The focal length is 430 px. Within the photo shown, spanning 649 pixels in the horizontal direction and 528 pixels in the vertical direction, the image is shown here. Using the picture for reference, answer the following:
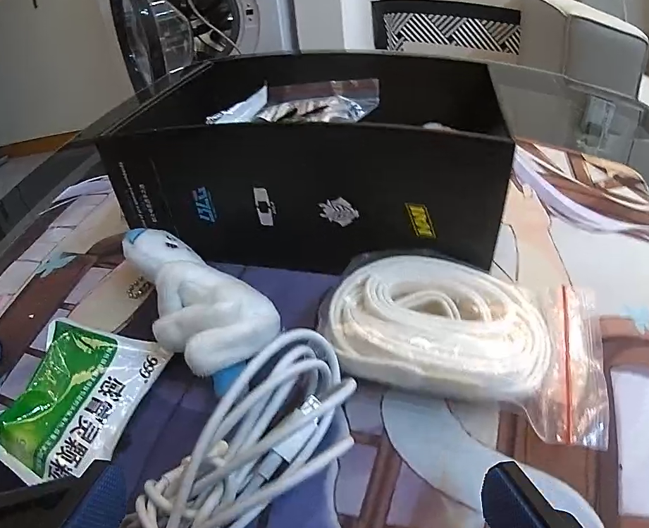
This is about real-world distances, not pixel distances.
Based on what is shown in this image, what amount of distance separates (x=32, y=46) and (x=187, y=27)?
3.189 ft

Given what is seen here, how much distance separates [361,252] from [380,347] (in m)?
0.06

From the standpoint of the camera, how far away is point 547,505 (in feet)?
0.25

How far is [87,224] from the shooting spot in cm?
26.1

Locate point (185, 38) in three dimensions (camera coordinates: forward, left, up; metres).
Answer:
(0.954, 0.336, 0.589)

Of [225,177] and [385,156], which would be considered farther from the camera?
[225,177]

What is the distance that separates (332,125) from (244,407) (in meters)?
0.10

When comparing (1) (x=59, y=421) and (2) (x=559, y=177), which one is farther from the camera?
(2) (x=559, y=177)

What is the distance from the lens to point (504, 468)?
95 millimetres

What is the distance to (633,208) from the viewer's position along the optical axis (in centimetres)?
23.7

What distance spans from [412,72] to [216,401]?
20.5 cm

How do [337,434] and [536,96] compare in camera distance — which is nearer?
[337,434]

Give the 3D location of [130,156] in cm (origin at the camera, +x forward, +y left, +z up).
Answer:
(17.9, 8.6, 5.2)

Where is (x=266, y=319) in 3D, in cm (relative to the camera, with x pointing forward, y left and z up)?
(14.9, 2.0, -1.9)

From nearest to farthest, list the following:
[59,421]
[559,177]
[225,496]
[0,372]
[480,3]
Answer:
[225,496]
[59,421]
[0,372]
[559,177]
[480,3]

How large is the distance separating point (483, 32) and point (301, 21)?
0.72 meters

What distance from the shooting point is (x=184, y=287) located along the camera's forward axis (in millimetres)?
154

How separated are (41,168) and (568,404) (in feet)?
1.59

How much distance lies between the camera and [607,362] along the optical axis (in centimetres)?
14.9

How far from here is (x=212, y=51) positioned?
1.16m

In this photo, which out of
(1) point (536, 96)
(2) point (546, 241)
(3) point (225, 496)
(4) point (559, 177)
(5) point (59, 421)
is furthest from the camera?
(1) point (536, 96)

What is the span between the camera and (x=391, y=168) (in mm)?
155

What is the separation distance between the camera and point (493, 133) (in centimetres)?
17.2
